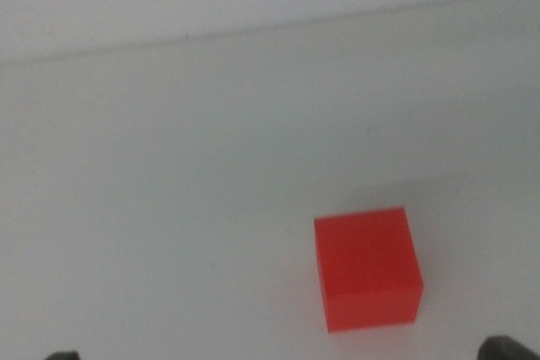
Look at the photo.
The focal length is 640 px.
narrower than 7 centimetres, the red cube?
yep
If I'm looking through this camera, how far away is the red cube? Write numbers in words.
thirty-three centimetres
